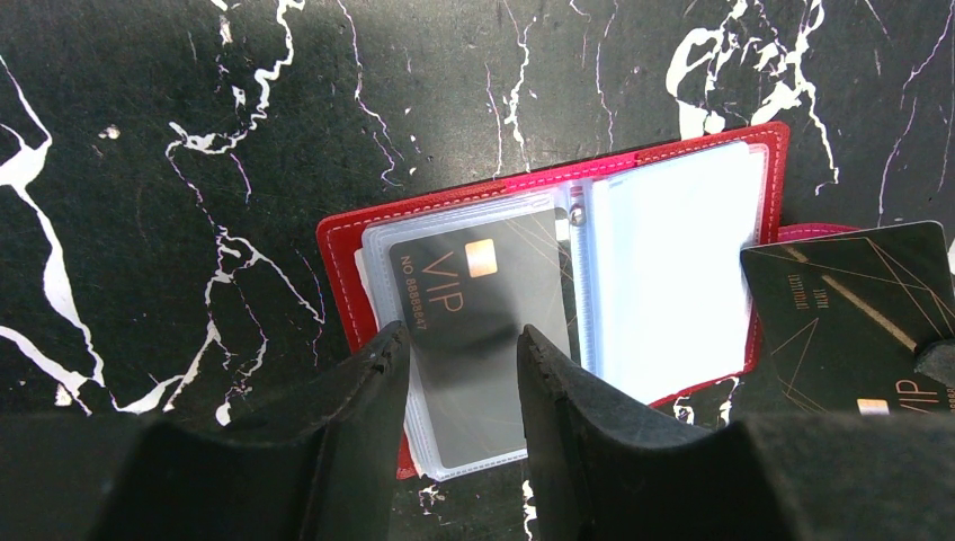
Query: distance camera the card holder at (661, 207)
Result: 160 mm.
Query: How far must I translate sideways so my jaws align with the dark card at (854, 299)?
Result: Right: 132 mm.
Query: gripper pushed 38 mm where it points... still short of the dark card at (854, 299)? Yes or no?
Result: No.
Query: If I wanted my jaws lined up with the card holder at (661, 207), how far would I slide sideways?
Result: Right: 66 mm.
